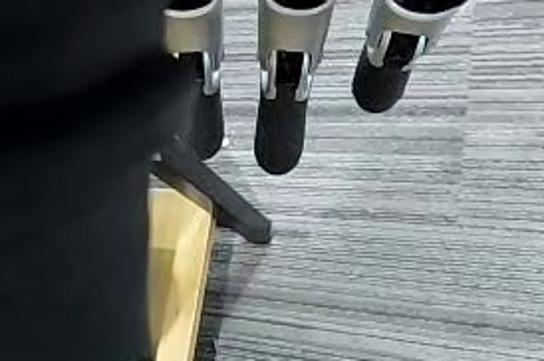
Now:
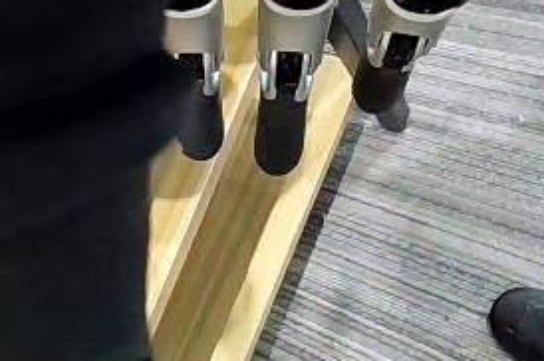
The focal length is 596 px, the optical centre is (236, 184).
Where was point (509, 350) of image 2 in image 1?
out of view
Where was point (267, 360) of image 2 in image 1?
out of view
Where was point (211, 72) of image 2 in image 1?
on the gripper
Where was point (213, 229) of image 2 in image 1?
out of view
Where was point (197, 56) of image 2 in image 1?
on the gripper
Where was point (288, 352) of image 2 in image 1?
out of view
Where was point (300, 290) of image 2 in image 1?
out of view
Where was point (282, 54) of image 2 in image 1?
on the gripper
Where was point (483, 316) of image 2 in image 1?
out of view
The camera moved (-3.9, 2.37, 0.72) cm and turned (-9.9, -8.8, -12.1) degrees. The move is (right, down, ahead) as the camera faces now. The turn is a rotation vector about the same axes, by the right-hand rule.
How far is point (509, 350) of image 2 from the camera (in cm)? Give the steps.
In image 1: out of view, so can't triangulate
Estimated depth ≈ 51.2 cm
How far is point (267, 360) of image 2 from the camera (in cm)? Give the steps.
In image 1: out of view, so can't triangulate
Estimated depth ≈ 61.1 cm
